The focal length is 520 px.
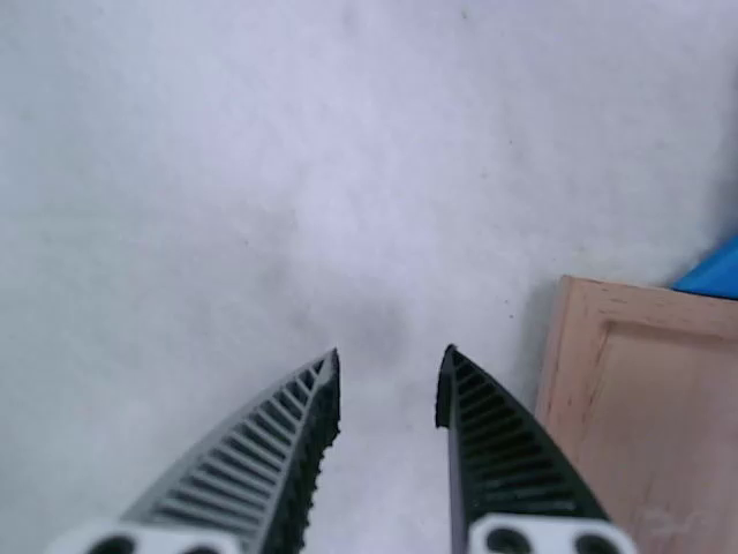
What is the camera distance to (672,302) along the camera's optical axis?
0.13 m

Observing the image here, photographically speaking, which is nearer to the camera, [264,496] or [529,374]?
[264,496]

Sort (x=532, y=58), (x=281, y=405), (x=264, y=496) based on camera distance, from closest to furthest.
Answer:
(x=264, y=496), (x=281, y=405), (x=532, y=58)

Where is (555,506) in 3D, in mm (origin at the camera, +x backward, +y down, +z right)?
(-85, 37, 30)

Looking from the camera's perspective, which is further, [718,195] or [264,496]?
[718,195]

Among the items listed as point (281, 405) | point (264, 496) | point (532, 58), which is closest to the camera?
point (264, 496)

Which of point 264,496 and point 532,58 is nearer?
point 264,496

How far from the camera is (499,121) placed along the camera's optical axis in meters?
0.13

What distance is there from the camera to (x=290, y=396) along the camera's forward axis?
0.10 meters

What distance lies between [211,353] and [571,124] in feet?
0.37

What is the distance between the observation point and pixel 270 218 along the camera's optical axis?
0.453ft

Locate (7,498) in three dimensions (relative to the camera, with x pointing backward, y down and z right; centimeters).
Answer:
(-14.8, 6.3, -10.3)

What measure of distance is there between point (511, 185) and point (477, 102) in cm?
2.3

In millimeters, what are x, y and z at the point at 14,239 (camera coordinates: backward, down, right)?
(-141, -10, -96)

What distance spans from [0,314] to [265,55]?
3.96 inches

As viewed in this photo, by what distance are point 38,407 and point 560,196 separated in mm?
153

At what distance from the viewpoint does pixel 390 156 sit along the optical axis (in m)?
0.14

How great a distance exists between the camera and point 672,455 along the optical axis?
13.8cm

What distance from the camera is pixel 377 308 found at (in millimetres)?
139

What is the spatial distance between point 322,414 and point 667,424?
9.4 cm

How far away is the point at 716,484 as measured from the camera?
5.46 inches

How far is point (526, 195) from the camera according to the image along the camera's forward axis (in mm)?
135

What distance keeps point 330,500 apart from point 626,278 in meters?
0.10
